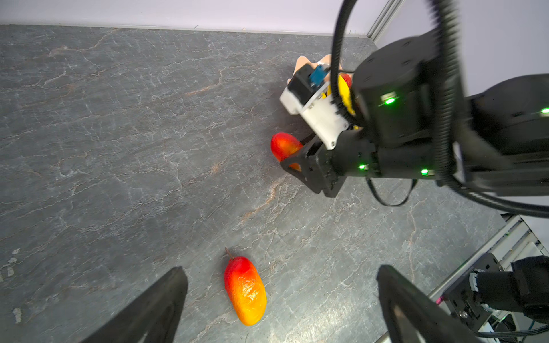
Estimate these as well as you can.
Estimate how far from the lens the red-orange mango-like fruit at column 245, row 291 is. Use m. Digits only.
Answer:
0.251
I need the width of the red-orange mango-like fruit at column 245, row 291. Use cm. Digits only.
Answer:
4.6
